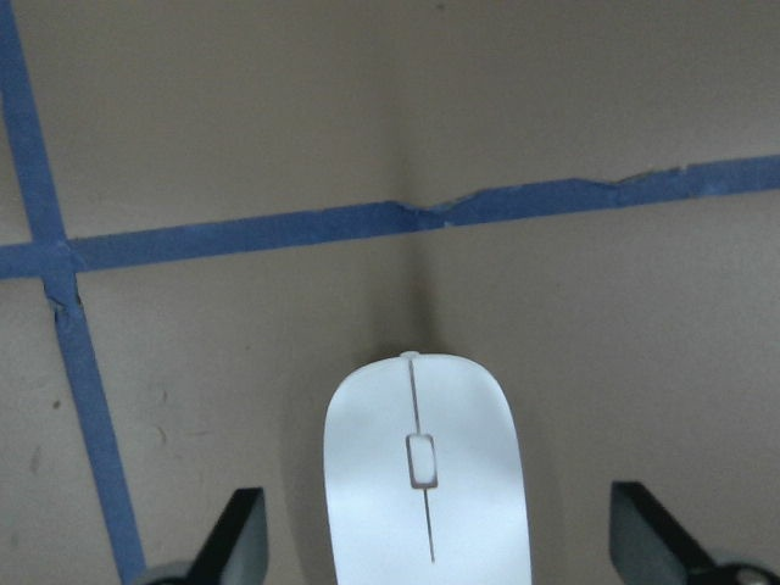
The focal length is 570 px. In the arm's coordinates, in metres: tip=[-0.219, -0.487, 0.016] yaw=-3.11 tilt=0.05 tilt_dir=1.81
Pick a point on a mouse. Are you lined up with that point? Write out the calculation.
Mouse: pixel (427, 475)
Where the gripper would land: (434, 495)
Gap right in the picture ≈ -0.002 m
Gap up in the picture ≈ 0.006 m
Picture right, in the arm's axes = (cos(yaw), sin(yaw)) = (cos(-3.11), sin(-3.11)) = (-1.000, -0.032)
Picture up, in the arm's axes = (-sin(yaw), cos(yaw)) = (0.032, -1.000)
Move = gap right × picture right + gap up × picture up = -0.002 × (-1.000, -0.032) + 0.006 × (0.032, -1.000) = (0.002, -0.006) m
Target = tip + move = (-0.219, -0.487) + (0.002, -0.006) = (-0.217, -0.493) m
Length of the move = √(0.002² + (-0.006)²) = 0.006 m
Lined up (within 0.02 m)? 0.006 < 0.02, so yes
